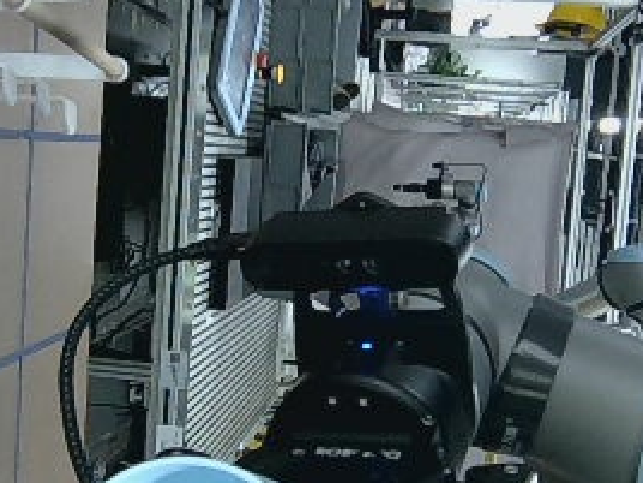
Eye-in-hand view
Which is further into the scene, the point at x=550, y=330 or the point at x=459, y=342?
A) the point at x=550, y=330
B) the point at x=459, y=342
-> A) the point at x=550, y=330
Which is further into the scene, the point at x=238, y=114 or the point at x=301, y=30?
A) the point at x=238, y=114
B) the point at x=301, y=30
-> B) the point at x=301, y=30
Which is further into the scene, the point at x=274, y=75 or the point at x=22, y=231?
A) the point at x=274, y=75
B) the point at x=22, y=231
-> A) the point at x=274, y=75
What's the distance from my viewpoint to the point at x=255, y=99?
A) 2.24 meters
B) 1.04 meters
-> A) 2.24 meters
